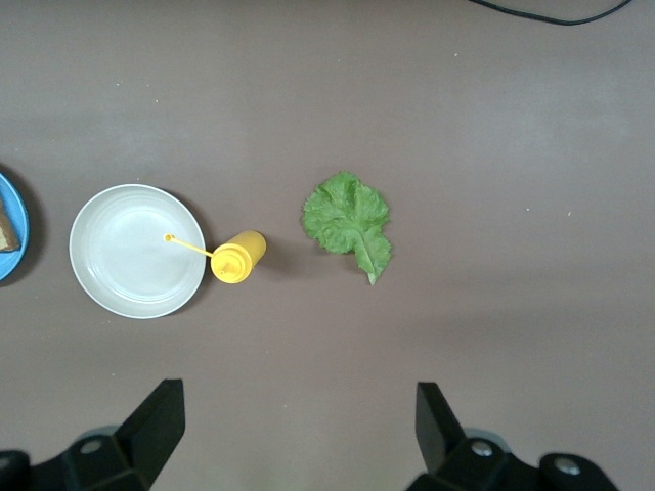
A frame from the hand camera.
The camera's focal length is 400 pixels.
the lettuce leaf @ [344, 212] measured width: 142 millimetres.
